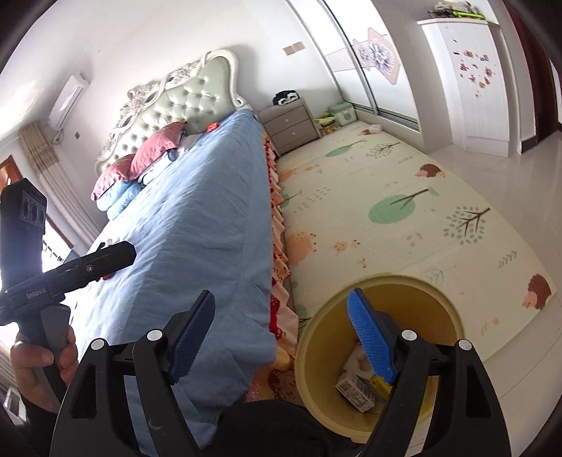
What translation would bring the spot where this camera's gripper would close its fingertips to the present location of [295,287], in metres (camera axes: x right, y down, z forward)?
(0.058, 0.152, 0.651)

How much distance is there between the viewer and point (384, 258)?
676mm

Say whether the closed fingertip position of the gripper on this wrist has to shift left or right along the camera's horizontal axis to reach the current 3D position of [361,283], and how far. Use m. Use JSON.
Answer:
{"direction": "right", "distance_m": 0.149}

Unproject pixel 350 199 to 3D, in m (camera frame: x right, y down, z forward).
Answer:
(0.332, -0.173, 0.975)

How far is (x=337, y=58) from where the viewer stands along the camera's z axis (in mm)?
1281

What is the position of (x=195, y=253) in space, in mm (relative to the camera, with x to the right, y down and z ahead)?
(-143, 29, 344)

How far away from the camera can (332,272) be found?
2.462 feet

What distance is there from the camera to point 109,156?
72.93 inches

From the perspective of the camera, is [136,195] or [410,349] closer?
[410,349]

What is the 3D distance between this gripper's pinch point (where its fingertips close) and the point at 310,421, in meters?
0.208

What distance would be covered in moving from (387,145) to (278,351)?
1.319m

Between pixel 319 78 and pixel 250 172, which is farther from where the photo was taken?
pixel 319 78

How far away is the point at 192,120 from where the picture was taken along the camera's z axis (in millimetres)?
1753

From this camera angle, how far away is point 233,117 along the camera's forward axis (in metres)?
1.455

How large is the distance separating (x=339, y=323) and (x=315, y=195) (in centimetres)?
81.7

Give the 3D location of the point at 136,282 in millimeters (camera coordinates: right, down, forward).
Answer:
(-196, 63, 244)

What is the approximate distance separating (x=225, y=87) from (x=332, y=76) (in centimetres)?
103.8

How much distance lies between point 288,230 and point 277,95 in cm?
141.5

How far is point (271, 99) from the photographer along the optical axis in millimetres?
1801

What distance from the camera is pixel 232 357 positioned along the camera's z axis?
264 mm

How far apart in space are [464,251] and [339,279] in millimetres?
457

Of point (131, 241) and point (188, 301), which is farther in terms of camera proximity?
point (131, 241)

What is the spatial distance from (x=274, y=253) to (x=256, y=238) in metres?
0.118

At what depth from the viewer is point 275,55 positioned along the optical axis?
4.944ft

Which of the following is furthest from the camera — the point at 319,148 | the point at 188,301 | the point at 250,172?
the point at 319,148

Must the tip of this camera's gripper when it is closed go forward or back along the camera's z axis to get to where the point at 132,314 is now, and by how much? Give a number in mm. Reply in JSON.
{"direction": "forward", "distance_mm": 71}

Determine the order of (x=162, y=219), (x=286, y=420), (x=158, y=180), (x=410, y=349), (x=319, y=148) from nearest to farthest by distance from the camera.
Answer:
(x=410, y=349) < (x=286, y=420) < (x=162, y=219) < (x=158, y=180) < (x=319, y=148)
